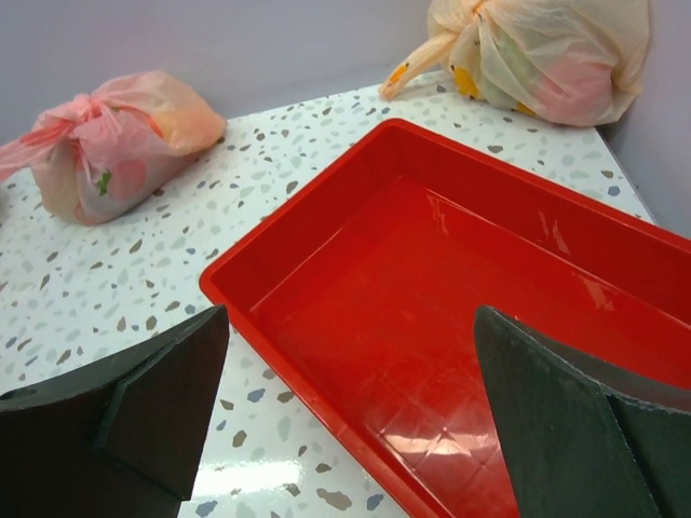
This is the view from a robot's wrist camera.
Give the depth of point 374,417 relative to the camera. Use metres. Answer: 0.374 metres.
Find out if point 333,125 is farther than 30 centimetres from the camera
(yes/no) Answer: Yes.
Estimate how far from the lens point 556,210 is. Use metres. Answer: 0.387 metres.
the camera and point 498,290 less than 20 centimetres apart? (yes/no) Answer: No.
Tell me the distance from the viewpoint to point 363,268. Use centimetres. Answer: 46.7 centimetres.
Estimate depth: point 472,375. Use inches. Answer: 14.8 inches.
